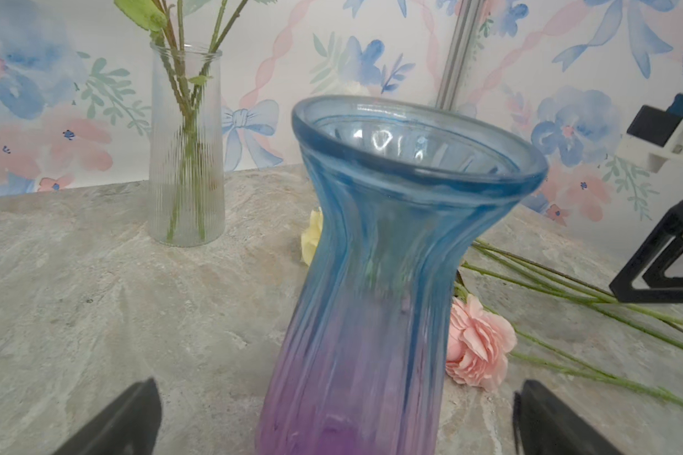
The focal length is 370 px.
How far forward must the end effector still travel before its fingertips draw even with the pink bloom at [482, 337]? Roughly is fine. ~16 centimeters.
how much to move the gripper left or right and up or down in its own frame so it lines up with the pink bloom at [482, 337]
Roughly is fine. 13 centimeters right, 16 centimeters down.
